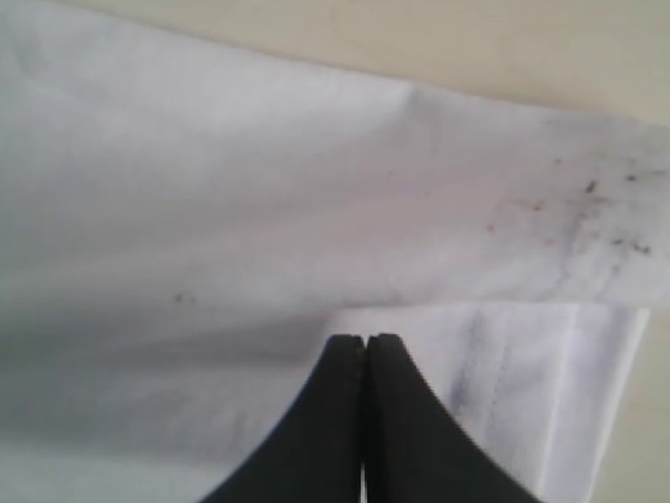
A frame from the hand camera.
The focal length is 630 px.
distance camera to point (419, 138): 13.8 cm
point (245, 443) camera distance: 15.4 cm
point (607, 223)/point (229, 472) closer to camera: Point (607, 223)
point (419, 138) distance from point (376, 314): 4.1 cm
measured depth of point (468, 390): 14.4 cm
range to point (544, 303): 13.9 cm
